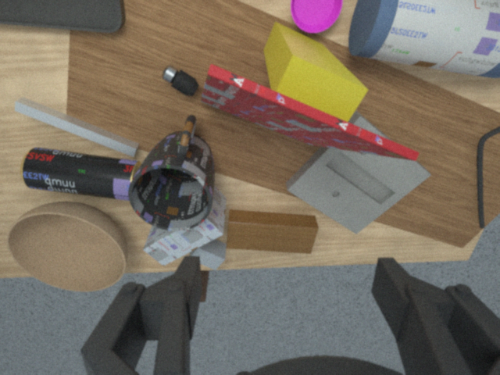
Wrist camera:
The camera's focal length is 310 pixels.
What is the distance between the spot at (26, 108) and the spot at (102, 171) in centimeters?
11.0

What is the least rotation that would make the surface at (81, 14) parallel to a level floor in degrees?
0

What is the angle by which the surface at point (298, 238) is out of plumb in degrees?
90

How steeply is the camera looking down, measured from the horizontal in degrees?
55

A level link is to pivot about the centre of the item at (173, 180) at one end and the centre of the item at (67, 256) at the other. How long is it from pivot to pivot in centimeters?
20.5

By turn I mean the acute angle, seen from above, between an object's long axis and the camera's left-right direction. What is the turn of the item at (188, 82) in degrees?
34

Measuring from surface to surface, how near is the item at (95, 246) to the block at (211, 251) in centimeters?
8.7

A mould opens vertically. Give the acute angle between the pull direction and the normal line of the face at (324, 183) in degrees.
0

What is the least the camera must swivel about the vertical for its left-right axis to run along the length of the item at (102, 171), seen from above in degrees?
9

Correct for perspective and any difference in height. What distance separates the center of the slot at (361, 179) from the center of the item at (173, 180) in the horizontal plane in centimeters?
23.6

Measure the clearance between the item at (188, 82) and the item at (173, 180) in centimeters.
2.3

